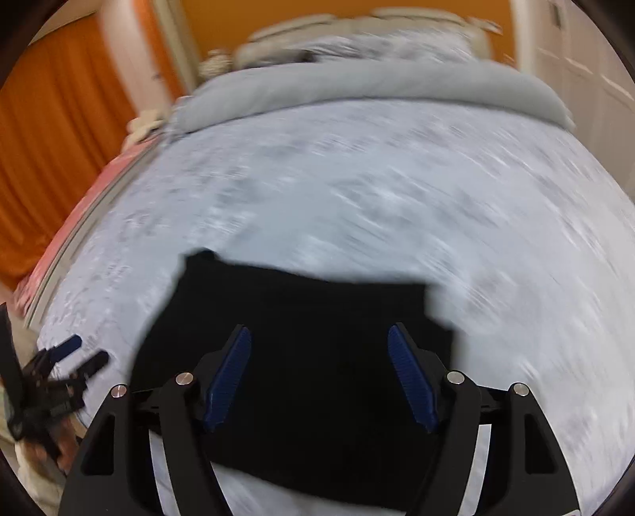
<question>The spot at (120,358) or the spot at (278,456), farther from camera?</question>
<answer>The spot at (120,358) is farther.</answer>
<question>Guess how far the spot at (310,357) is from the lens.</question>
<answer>0.198 m.</answer>
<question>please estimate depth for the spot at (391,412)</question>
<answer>About 0.160 m from the camera.</answer>
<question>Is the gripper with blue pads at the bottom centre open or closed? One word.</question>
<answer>Open</answer>
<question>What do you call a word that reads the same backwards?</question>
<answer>A palindrome</answer>
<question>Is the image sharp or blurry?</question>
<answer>Somewhat blurry</answer>
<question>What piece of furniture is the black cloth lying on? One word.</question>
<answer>Bed</answer>
